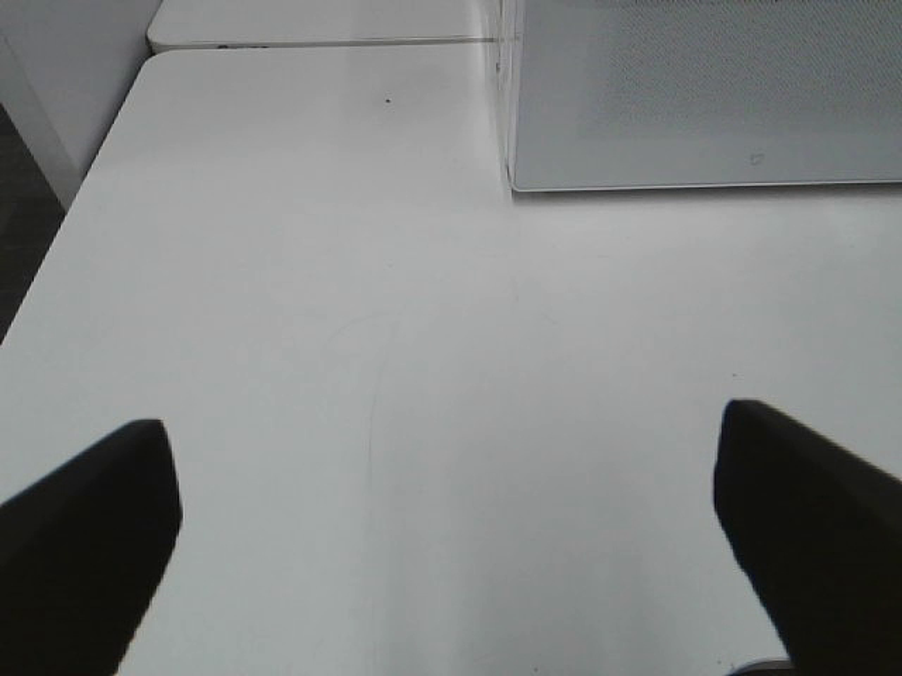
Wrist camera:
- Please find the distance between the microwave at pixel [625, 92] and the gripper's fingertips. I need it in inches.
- 15.5 in
